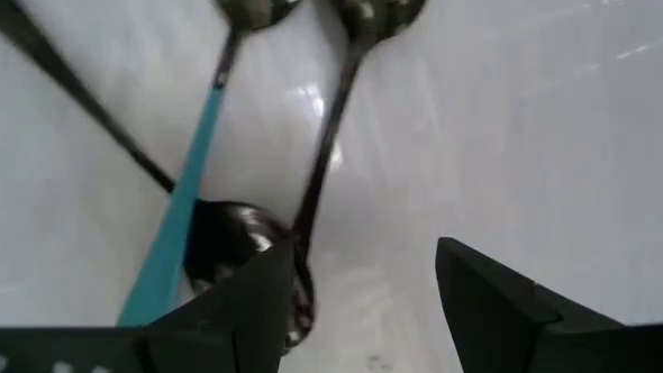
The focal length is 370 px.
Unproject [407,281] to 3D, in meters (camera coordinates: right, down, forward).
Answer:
(0.032, 0.040, 0.152)

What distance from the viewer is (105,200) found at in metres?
0.127

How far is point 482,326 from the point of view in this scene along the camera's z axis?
77mm

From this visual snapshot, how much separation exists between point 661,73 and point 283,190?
17.6 centimetres

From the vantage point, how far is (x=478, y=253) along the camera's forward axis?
0.306 ft

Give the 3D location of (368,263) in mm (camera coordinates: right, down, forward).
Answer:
(15, 31, 148)

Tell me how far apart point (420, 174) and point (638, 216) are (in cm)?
11.0

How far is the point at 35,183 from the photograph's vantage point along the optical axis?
0.400 ft

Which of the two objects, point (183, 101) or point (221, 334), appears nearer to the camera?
point (221, 334)

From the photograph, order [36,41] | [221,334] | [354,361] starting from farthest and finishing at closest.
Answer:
[354,361]
[36,41]
[221,334]

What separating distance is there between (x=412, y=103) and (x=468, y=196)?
0.045m

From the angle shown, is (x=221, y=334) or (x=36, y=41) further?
(x=36, y=41)

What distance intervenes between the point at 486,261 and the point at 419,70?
0.087 meters

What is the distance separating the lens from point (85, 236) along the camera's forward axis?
127 mm

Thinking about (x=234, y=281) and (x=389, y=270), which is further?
(x=389, y=270)

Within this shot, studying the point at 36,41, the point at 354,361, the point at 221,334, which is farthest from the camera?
the point at 354,361

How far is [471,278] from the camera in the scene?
0.267ft

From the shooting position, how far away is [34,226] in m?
0.123

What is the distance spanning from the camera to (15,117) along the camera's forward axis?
0.391 ft

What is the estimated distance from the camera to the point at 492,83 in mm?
152

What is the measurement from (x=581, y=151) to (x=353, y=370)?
0.138m

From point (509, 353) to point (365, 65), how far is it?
0.359 feet

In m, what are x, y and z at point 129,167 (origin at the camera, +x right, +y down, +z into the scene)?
(-0.072, -0.007, 0.128)
